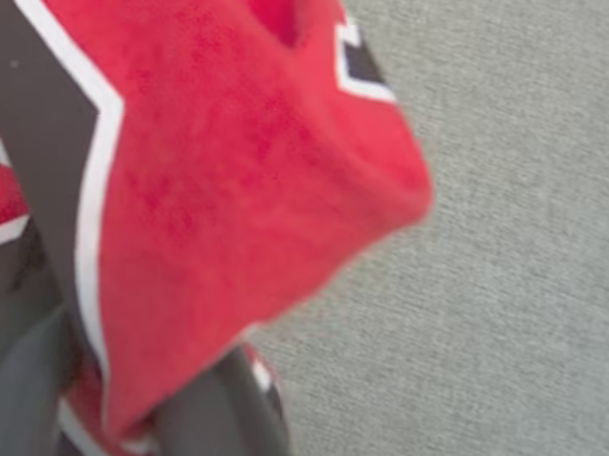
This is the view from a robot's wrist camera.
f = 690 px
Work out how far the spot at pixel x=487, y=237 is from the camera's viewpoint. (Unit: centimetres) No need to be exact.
Somewhere near 26 centimeters.
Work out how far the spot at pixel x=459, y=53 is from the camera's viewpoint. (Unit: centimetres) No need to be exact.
Somewhere near 26 centimeters.
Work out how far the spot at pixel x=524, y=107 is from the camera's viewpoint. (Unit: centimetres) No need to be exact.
Somewhere near 27 centimeters.
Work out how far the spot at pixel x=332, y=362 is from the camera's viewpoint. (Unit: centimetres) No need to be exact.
Somewhere near 24 centimeters.
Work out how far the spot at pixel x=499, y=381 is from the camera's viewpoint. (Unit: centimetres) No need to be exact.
Somewhere near 26 centimeters.
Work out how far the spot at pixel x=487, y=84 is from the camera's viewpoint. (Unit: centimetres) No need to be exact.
Somewhere near 27 centimeters.
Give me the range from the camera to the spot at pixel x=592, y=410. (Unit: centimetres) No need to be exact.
I'd say 26 centimeters.
